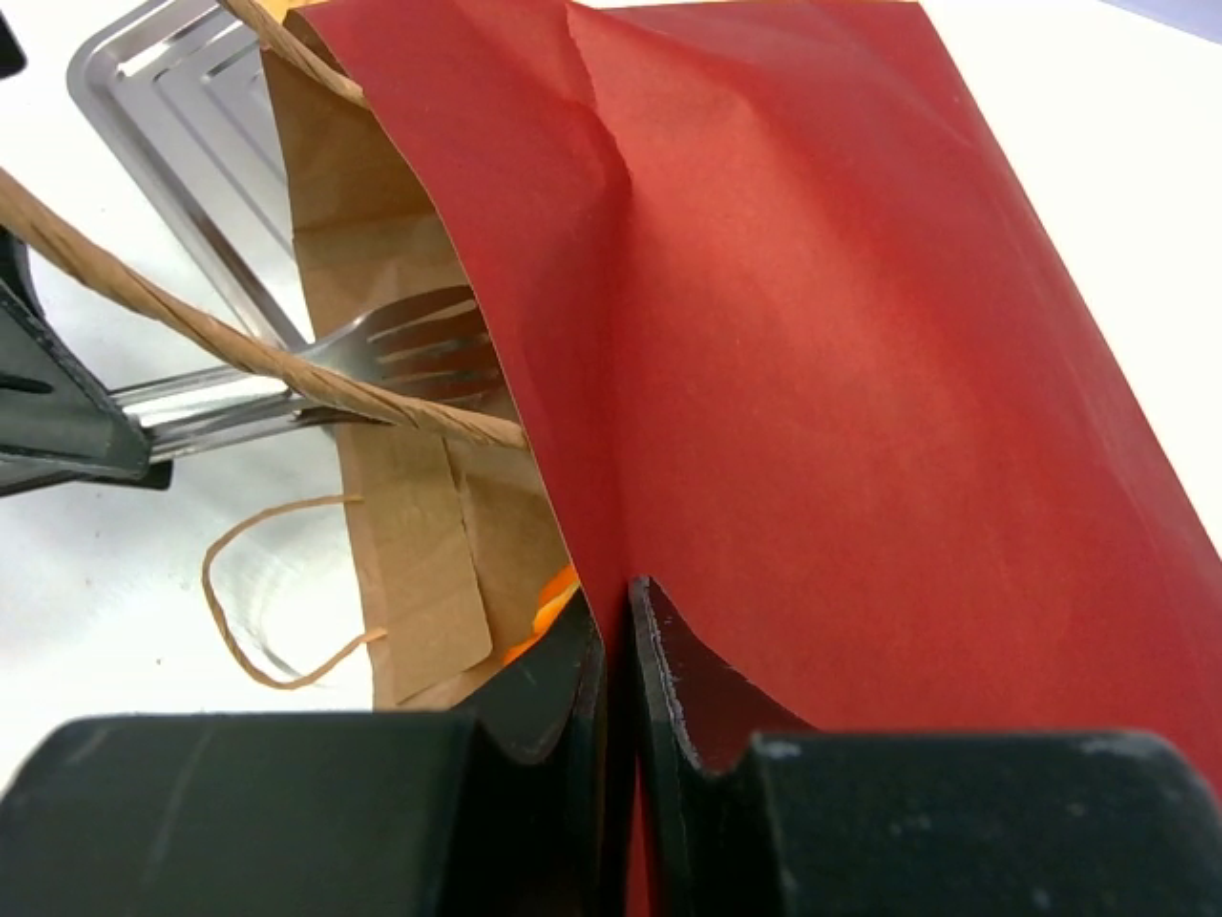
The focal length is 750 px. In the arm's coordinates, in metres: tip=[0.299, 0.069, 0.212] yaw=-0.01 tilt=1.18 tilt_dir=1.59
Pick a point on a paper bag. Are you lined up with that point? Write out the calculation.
Paper bag: pixel (455, 535)
Going straight down, the gripper lands at: (648, 641)
Offset right in the image ≈ -0.089 m
Offset up in the image ≈ 0.047 m
Image right, in the arm's axes = (cos(yaw), sin(yaw)) = (cos(-0.01), sin(-0.01)) = (1.000, -0.010)
Image up, in the arm's axes = (-sin(yaw), cos(yaw)) = (0.010, 1.000)
Move = offset right × image right + offset up × image up = -0.089 × (1.000, -0.010) + 0.047 × (0.010, 1.000) = (-0.089, 0.048) m
Target = tip + move = (0.299, 0.069) + (-0.089, 0.048) = (0.210, 0.117) m
Distance to move = √((-0.089)² + 0.048²) = 0.101 m
Lined up (within 0.02 m)? 0.101 ≥ 0.02, so no
